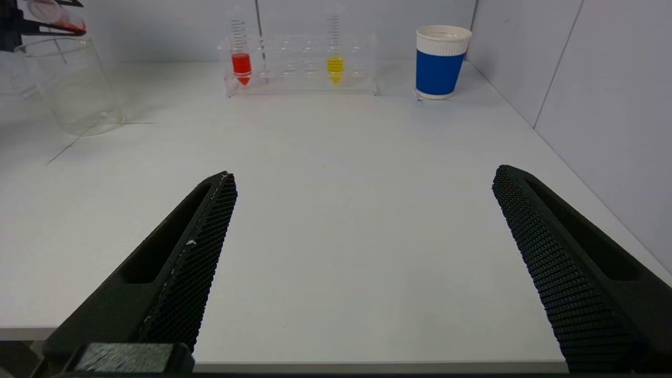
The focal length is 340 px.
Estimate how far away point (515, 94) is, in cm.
48.8
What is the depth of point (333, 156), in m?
0.394
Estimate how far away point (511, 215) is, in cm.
11.3
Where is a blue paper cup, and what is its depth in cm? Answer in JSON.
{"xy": [442, 40], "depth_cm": 45.4}
